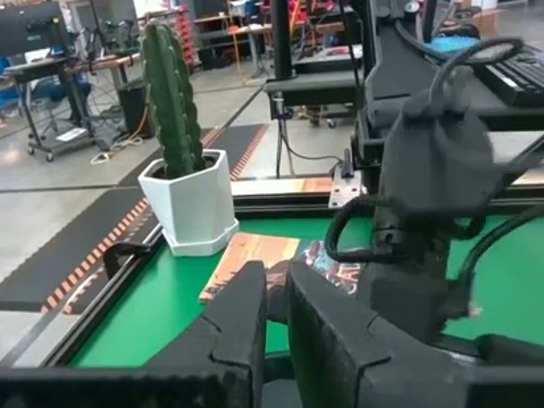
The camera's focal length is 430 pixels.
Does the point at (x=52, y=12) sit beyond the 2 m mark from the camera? Yes
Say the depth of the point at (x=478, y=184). ~0.24 m
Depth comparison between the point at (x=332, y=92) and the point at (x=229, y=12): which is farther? The point at (x=229, y=12)
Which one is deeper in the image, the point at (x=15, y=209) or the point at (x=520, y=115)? The point at (x=15, y=209)
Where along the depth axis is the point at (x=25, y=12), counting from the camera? ~3.52 m
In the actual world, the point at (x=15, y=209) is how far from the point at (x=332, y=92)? ~3.08 m
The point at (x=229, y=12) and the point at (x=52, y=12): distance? ~2.36 m
